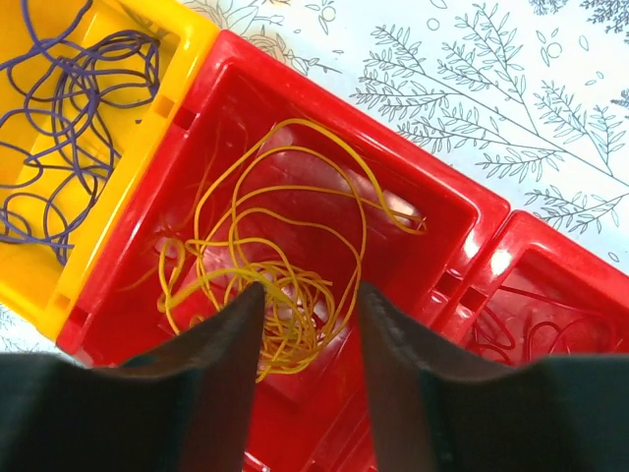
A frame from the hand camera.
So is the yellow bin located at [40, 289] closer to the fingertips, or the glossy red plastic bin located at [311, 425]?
The glossy red plastic bin.

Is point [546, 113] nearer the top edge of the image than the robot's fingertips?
Yes.

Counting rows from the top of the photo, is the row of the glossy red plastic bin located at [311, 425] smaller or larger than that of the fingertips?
Larger.

